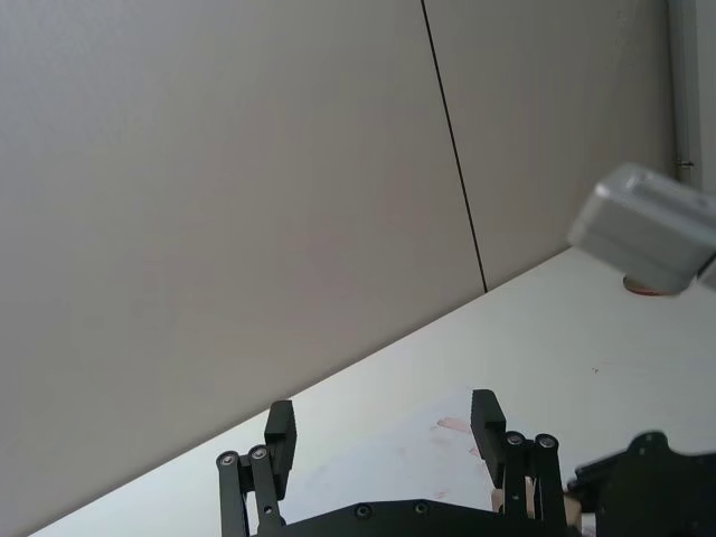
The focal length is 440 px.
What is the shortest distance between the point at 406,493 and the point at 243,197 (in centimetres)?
30.0

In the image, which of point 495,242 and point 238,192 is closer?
point 238,192

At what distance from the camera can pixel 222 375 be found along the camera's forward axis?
450 mm

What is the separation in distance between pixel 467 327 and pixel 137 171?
39.0cm

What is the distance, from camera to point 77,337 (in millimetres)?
386

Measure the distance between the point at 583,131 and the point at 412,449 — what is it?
52.0 cm

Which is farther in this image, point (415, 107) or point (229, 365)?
point (415, 107)

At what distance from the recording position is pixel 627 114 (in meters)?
0.675

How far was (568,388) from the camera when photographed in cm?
39.2

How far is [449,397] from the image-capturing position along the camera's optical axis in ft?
1.374

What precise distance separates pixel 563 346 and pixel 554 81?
1.208 ft

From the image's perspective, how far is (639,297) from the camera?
50.2 cm

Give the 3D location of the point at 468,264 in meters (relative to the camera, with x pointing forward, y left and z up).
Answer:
(0.575, -0.141, -0.004)

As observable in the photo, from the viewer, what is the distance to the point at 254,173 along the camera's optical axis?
436 mm

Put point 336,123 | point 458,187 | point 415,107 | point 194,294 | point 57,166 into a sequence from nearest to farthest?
point 57,166 < point 194,294 < point 336,123 < point 415,107 < point 458,187

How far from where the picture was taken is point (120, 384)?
1.336ft

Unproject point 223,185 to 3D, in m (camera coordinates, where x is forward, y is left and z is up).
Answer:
(0.424, 0.132, 0.074)

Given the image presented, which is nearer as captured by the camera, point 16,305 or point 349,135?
point 16,305

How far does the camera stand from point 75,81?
35.9cm

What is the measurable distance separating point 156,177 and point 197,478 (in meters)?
0.278

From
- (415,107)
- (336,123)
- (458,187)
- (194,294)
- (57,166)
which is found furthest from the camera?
(458,187)

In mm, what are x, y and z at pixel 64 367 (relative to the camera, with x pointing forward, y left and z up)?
(385, 260, -93)

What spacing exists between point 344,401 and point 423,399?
0.276 feet
